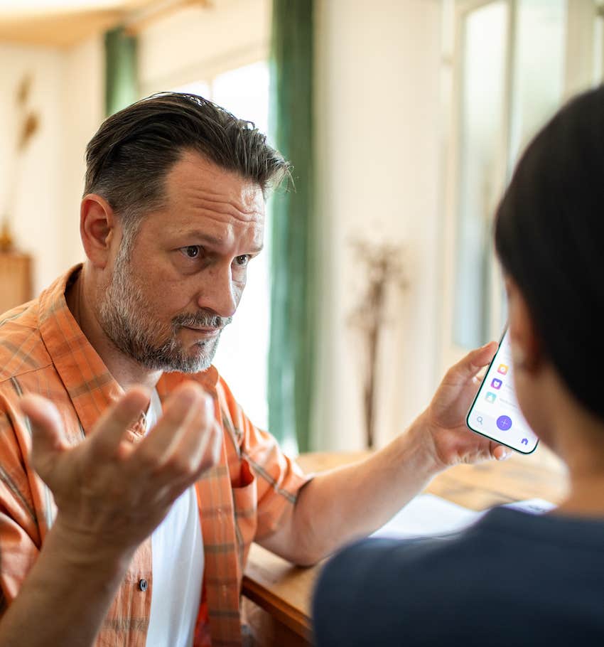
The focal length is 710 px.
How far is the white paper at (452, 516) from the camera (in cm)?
133.9
